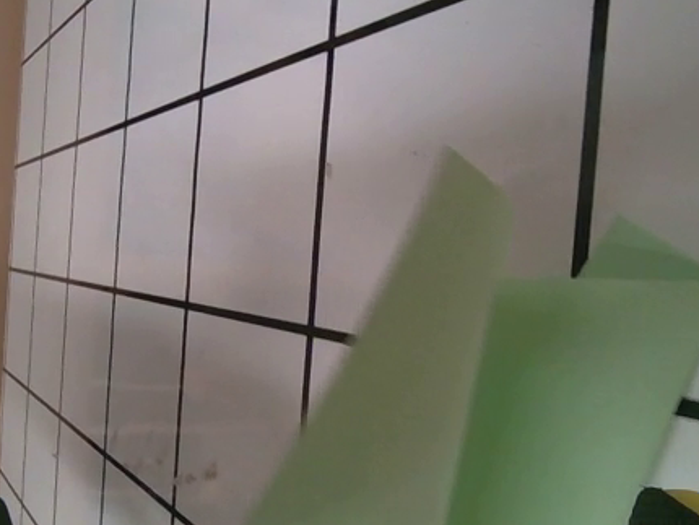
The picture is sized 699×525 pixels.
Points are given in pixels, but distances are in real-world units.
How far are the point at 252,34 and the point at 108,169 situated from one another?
177 millimetres

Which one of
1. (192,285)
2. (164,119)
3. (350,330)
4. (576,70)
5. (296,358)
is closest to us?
(576,70)

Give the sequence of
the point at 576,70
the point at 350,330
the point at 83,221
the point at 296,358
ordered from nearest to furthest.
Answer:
the point at 576,70
the point at 350,330
the point at 296,358
the point at 83,221

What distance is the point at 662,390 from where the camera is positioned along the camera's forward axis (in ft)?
0.432

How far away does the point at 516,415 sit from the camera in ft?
0.513

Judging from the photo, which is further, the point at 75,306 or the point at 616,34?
the point at 75,306

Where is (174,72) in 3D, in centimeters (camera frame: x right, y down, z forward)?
(-9.0, -9.7, 32.8)

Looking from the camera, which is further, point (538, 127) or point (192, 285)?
point (192, 285)

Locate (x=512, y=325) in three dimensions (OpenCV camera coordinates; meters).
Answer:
(0.040, 0.016, 0.159)

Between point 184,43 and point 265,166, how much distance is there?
110mm

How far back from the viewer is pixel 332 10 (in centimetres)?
22.7

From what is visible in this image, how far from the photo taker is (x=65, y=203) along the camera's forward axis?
1.535 feet

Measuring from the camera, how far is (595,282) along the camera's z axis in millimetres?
145

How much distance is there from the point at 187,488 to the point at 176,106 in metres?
0.188

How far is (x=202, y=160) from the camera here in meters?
0.297

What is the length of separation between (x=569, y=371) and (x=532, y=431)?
0.018 metres

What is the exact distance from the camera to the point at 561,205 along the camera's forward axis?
153 mm

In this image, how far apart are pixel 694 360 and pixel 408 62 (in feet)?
0.377

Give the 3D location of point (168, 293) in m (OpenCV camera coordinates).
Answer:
(-0.091, 0.016, 0.318)

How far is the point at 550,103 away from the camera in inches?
6.20

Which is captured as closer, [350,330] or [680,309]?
[680,309]

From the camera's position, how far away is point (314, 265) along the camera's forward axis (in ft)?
0.738
